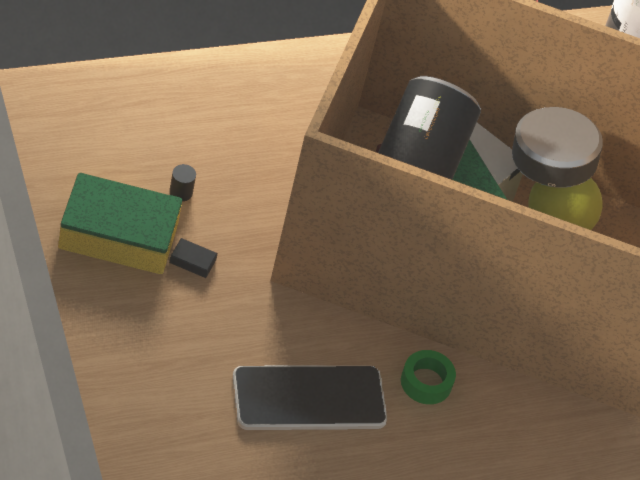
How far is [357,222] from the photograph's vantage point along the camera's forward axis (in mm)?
2083

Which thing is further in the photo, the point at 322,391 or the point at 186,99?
the point at 186,99

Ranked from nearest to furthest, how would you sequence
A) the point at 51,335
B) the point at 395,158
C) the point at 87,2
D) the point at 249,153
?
the point at 51,335 → the point at 395,158 → the point at 249,153 → the point at 87,2

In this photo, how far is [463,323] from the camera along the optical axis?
7.027 feet

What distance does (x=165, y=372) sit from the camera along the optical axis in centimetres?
210.5

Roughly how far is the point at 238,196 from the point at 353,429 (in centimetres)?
28.8

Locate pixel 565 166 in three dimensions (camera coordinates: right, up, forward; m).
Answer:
(0.235, 0.070, 2.161)

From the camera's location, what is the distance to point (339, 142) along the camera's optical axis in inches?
79.50

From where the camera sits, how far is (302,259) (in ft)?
7.05

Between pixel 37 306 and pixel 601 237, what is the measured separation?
642 millimetres

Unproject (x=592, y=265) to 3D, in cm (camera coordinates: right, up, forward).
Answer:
(24.4, -2.3, 202.2)

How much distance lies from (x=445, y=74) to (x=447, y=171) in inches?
7.83

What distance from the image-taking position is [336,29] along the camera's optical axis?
11.418 feet

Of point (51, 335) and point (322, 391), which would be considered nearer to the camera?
point (51, 335)

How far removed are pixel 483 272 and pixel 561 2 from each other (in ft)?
5.21

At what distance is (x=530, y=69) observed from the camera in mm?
2224

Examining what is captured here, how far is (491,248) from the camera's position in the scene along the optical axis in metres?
2.05
